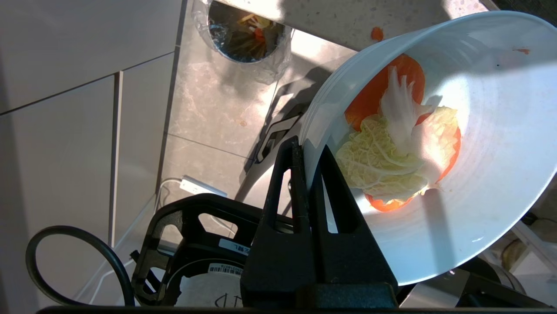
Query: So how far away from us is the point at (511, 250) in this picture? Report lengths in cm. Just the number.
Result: 106.2
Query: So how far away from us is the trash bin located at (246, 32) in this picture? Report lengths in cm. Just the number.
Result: 74.2
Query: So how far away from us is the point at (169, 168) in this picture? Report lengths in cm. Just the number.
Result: 124.0
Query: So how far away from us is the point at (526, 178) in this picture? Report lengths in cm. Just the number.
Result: 19.5
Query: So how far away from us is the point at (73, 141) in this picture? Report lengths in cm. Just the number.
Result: 52.8
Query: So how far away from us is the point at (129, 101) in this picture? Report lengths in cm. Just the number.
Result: 71.6
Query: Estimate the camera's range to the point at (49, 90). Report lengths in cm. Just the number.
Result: 42.7
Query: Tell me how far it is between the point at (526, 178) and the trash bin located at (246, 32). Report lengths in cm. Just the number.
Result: 70.0
